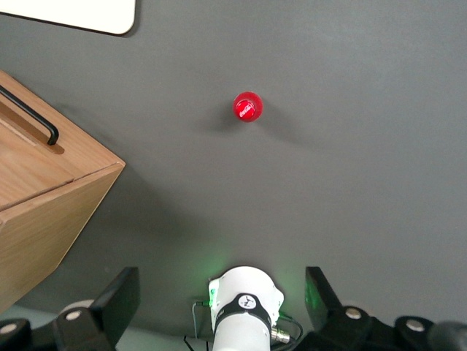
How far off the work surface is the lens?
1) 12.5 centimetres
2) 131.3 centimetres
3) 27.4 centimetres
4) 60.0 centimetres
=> 4) 60.0 centimetres
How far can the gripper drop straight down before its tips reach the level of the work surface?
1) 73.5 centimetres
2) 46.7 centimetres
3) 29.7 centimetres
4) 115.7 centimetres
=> 2) 46.7 centimetres
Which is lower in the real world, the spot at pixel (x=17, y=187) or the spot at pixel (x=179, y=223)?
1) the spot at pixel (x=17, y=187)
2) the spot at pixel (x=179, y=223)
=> 2) the spot at pixel (x=179, y=223)
